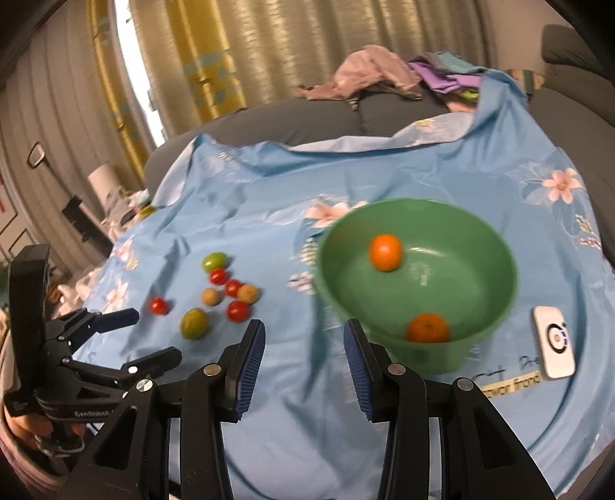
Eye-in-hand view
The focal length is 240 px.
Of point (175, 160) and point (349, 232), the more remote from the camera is point (175, 160).
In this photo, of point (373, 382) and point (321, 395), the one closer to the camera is point (373, 382).
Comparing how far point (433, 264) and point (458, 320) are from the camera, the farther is point (433, 264).
